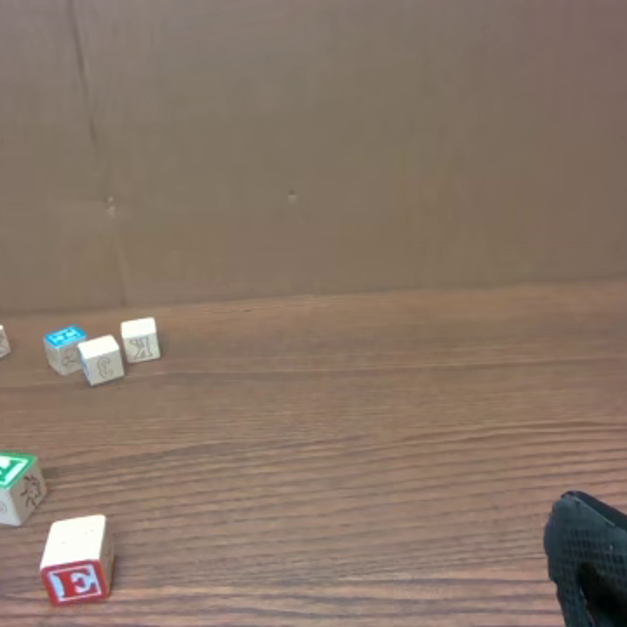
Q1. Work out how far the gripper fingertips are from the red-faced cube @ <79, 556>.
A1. 234 mm

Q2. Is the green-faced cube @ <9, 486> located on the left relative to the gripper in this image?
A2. yep

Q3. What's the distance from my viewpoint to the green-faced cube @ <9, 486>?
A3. 336 mm

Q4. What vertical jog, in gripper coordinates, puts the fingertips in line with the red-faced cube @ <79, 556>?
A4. down 161 mm

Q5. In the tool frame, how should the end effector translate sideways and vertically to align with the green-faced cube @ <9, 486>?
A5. left 161 mm / down 164 mm

